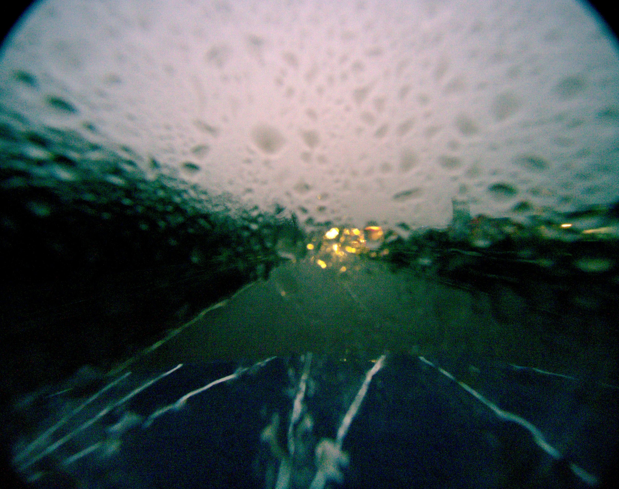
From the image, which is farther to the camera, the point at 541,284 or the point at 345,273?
the point at 345,273

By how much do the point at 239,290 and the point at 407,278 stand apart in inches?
299

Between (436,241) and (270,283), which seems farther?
(436,241)

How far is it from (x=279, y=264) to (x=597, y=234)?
49594 mm

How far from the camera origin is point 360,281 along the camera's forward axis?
9.53 m

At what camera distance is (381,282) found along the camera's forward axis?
9306mm

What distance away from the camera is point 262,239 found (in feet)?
207

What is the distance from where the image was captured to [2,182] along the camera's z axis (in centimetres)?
1993

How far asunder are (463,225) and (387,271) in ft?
248

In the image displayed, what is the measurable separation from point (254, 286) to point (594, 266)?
9723 millimetres

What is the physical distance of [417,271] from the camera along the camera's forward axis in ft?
38.5

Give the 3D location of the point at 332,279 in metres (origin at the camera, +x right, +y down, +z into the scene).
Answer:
(1.06, 1.57, 10.39)

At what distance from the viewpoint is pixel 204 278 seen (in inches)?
313

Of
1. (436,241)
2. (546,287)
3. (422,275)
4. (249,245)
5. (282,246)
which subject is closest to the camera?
(546,287)

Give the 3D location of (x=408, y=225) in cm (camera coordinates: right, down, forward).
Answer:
(139, -31, 309)

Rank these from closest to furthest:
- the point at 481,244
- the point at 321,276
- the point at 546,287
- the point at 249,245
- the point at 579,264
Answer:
the point at 579,264
the point at 546,287
the point at 321,276
the point at 481,244
the point at 249,245

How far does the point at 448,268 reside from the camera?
9.38 m

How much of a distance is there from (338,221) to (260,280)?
8.26 meters

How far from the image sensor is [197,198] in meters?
56.8

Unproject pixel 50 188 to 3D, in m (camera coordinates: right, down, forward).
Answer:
(-30.35, -6.85, 25.34)

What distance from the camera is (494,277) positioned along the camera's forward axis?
6971 millimetres

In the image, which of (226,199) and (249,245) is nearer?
(249,245)

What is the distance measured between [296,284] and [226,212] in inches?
2322
